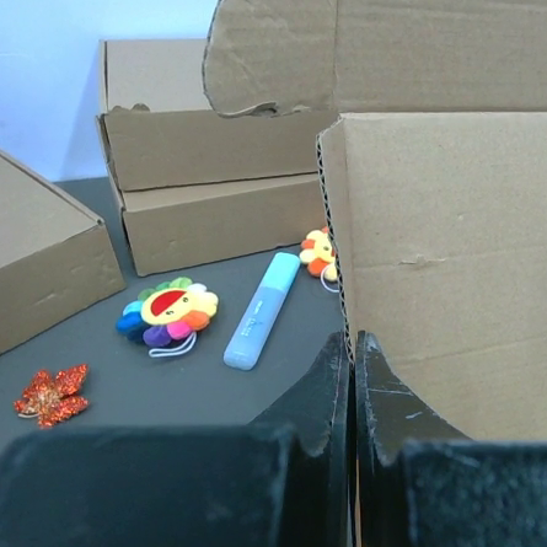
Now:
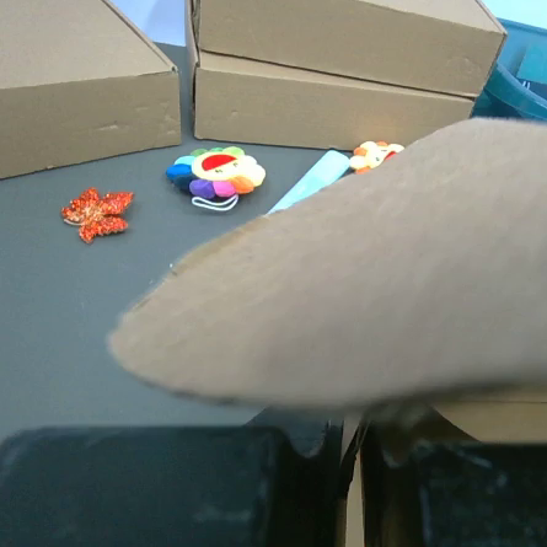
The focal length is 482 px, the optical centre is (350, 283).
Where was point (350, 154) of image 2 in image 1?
[299, 248]
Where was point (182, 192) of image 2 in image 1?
[137, 344]
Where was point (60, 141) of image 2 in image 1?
out of view
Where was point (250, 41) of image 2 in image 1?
[170, 171]
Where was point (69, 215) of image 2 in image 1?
[23, 408]
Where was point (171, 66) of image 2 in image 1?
[96, 220]
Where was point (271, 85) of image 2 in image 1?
[202, 207]
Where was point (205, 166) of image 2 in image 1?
[155, 310]
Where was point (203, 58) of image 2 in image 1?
[127, 199]
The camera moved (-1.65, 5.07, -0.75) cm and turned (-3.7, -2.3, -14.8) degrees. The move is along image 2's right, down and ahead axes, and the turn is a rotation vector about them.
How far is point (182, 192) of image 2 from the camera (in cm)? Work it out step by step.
Match in image 1: (137, 344)
Lens distortion: small
Without the rotation = (137, 344) rotated by (3.7, 2.3, 14.8) degrees = (156, 259)
Parallax in y = 259 - 192 = 67 px
Pixels from centre = 259 - 283 = -24 px
Depth = (focal length * move down - pixels from centre * move ahead) / parallax = (482 * 5.07 - (-24) * (-0.75)) / 67 = (2443.74 - 18) / 67 = 2425.74 / 67 = 36.2 cm
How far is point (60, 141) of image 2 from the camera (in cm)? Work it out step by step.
Match in image 1: out of view, so can't triangulate
Estimated depth: about 33.5 cm
